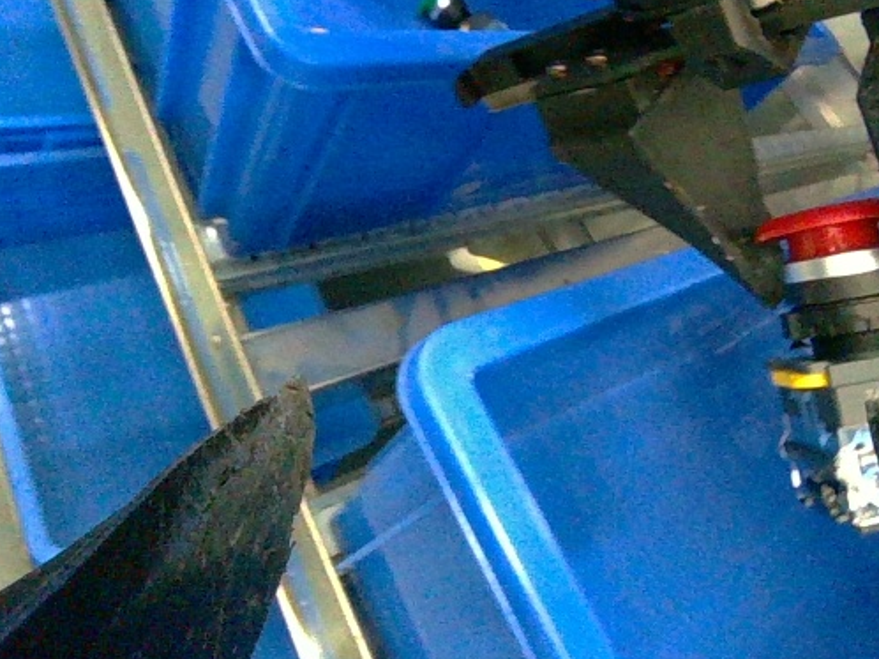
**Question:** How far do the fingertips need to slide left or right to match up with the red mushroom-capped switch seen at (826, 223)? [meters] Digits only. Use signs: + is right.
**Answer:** 0.068

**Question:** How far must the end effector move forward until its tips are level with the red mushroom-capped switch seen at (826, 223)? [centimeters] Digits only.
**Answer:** 9.0

